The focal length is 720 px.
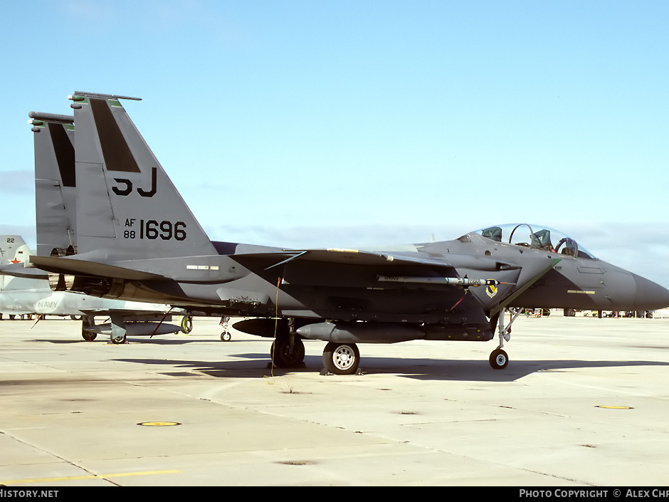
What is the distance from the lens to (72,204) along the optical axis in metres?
18.1

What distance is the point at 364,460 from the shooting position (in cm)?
690

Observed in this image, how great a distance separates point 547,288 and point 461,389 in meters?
5.24

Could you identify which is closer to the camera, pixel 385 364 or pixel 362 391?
pixel 362 391

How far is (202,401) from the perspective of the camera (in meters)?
11.4

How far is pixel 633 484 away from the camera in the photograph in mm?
5964

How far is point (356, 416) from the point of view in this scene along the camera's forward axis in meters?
9.92

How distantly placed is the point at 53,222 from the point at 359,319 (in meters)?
8.20

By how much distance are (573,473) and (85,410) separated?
679cm

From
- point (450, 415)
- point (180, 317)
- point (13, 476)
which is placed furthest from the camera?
point (180, 317)

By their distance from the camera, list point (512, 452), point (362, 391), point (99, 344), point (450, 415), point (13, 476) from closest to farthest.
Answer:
point (13, 476) < point (512, 452) < point (450, 415) < point (362, 391) < point (99, 344)

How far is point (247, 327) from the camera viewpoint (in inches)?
693

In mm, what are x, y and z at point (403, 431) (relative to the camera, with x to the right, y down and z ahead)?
(829, 2161, 8637)

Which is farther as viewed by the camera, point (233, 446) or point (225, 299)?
point (225, 299)

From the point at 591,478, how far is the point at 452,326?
10.2m

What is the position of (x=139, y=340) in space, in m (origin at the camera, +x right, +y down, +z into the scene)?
(-8.79, 4.05, 32.70)

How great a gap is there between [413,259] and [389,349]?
1217cm

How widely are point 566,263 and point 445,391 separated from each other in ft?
21.2

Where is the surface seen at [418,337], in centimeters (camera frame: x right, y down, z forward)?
(186, 193, 1608)

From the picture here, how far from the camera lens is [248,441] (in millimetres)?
7887

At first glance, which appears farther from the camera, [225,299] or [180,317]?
[180,317]

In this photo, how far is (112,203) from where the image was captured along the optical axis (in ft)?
47.2

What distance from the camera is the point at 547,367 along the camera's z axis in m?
18.9
